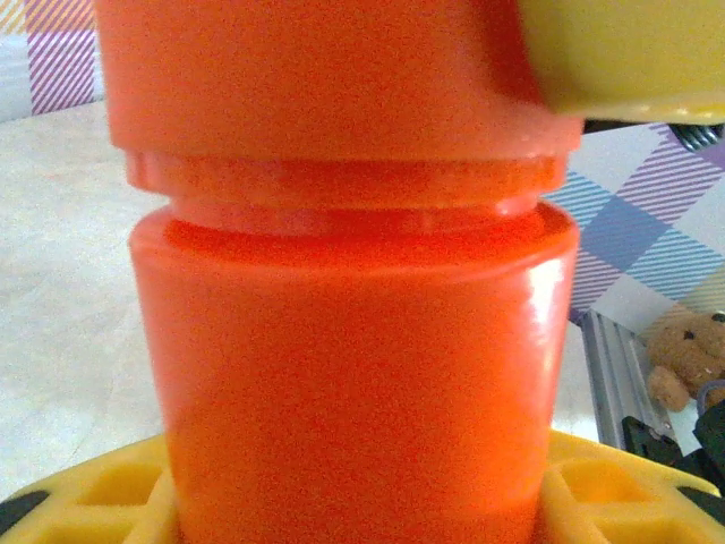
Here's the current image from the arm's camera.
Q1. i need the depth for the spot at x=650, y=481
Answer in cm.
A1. The depth is 6.2 cm.

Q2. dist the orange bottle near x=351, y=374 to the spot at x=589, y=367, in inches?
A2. 24.9 in

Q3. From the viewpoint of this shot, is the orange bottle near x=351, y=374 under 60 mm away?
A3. yes

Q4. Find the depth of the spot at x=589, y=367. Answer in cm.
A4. 58.5 cm or so.

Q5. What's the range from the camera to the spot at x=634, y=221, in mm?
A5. The camera is 614 mm from the spot at x=634, y=221.

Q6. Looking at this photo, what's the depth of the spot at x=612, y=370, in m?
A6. 0.583 m from the camera.

